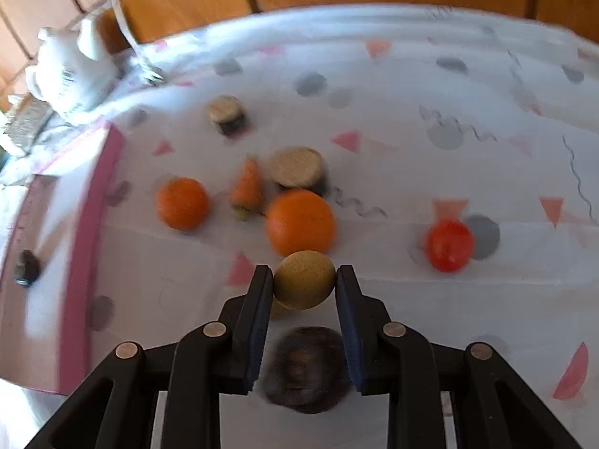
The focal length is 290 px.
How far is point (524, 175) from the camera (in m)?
0.173
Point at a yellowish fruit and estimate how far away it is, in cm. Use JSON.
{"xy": [305, 276], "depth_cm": 11.6}
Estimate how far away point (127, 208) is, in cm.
23.9
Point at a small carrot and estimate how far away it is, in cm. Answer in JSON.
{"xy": [247, 197], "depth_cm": 19.7}
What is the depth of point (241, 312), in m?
0.087
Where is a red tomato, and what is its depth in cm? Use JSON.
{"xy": [448, 240], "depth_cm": 14.5}
